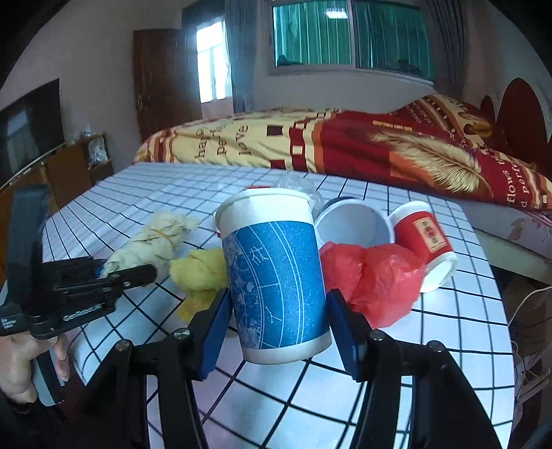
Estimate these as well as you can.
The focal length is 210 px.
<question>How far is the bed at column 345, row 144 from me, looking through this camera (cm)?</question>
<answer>It's about 44.3 cm away.</answer>
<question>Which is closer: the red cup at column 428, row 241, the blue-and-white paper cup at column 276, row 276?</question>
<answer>The blue-and-white paper cup is closer to the camera.</answer>
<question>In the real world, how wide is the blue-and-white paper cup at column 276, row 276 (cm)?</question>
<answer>4.8 cm or so.</answer>
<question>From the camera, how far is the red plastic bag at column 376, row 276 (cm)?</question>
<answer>The red plastic bag at column 376, row 276 sits about 13.4 cm away.</answer>
